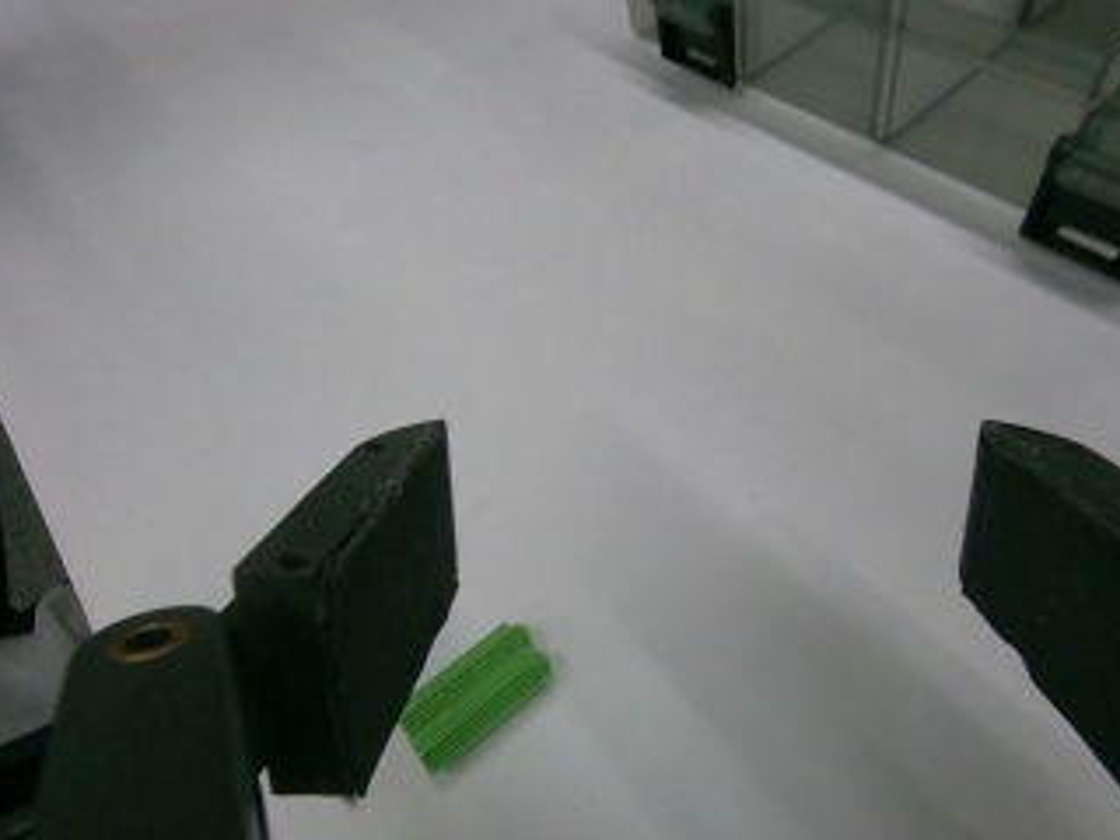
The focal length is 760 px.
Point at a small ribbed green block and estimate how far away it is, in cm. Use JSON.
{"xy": [481, 694], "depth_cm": 12.6}
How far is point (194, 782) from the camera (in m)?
0.049
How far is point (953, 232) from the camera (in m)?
0.177
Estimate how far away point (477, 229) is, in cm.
20.0
